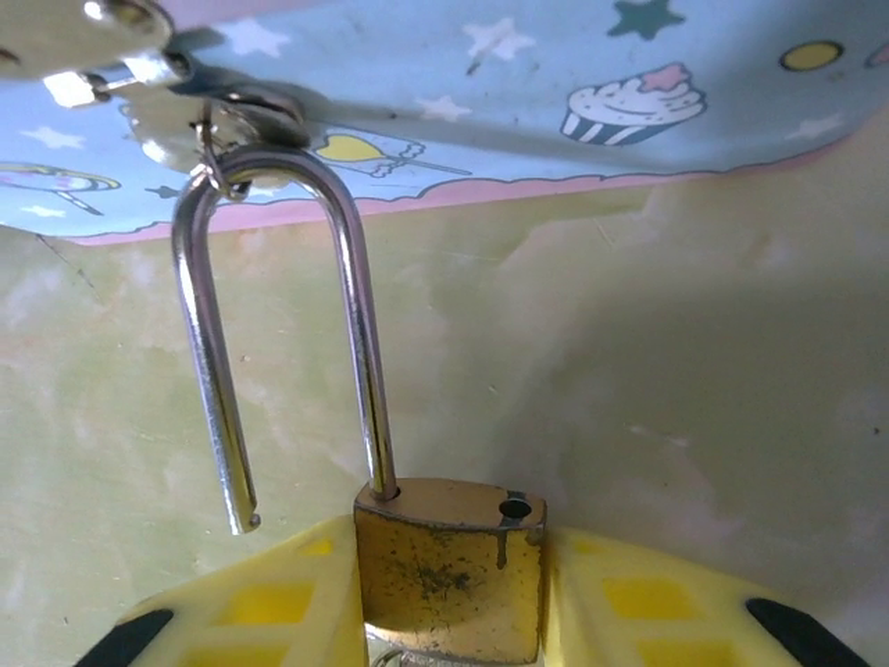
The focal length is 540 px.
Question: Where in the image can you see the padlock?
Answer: x=447, y=585

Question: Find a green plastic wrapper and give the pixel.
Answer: not visible

